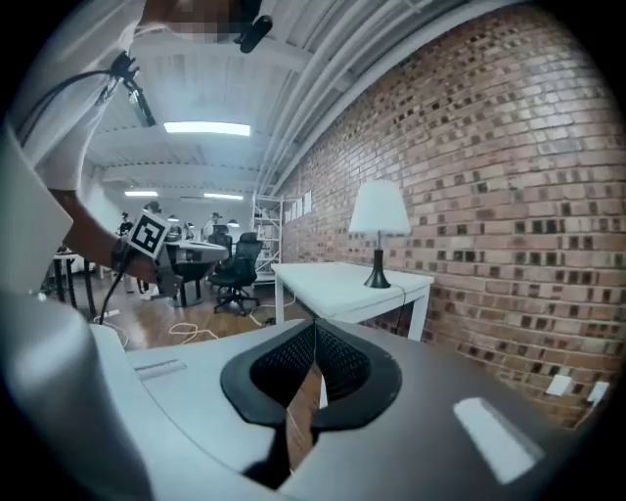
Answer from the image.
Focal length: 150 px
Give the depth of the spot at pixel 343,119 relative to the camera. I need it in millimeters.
about 1236 millimeters

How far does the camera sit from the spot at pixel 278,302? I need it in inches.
about 40.0 inches

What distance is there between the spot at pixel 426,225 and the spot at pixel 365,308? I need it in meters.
about 0.577 meters

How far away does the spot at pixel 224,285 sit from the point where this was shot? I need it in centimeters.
about 160.1 centimeters

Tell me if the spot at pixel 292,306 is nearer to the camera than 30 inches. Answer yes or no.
no

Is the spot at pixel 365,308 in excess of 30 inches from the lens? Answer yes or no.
no

